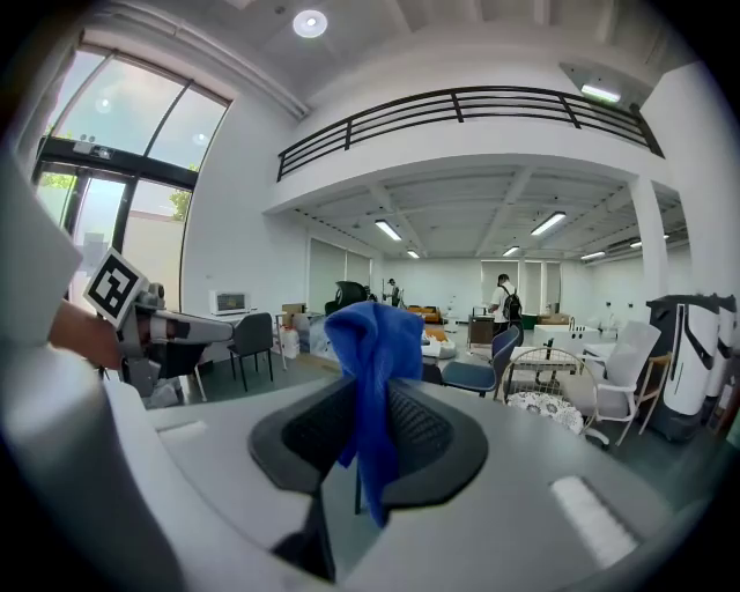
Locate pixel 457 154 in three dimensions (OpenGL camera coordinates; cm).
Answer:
(80.2, 131.9, -132.1)

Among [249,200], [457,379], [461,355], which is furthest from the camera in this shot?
[461,355]

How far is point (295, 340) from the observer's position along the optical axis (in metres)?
2.75

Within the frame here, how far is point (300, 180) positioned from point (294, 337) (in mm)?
2436

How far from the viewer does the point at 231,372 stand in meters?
1.71

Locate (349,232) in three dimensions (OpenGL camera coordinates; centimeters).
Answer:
(-65.7, 163.0, -466.0)

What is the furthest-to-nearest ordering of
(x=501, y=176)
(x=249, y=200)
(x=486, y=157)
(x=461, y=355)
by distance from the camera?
(x=461, y=355)
(x=249, y=200)
(x=501, y=176)
(x=486, y=157)

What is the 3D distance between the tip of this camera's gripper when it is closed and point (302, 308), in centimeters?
379.3

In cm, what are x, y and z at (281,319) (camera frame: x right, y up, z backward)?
(-177.9, -54.0, -312.5)

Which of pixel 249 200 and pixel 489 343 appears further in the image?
pixel 489 343

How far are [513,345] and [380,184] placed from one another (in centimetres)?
245.9

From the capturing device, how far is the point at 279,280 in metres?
3.09

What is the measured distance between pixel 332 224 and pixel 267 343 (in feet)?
10.68

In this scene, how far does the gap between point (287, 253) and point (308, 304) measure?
1.22m

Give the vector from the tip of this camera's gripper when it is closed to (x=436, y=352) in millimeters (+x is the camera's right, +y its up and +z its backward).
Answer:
(599, -515, -1434)

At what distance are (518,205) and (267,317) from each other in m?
3.77

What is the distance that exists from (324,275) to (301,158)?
8.500 ft

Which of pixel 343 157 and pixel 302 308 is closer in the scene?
pixel 343 157

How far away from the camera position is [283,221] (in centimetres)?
303.0

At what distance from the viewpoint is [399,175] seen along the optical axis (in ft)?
5.71

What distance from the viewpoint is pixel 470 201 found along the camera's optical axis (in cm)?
253.3

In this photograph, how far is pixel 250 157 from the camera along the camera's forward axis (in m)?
2.17

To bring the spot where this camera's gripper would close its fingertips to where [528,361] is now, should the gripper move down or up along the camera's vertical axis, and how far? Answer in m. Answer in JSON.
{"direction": "down", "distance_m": 0.547}

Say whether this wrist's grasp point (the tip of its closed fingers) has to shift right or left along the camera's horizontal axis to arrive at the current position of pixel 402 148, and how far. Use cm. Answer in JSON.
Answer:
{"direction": "right", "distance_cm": 32.1}

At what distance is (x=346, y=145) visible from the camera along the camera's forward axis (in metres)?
2.01

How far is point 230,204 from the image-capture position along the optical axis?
82.37 inches

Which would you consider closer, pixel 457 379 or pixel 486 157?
pixel 457 379
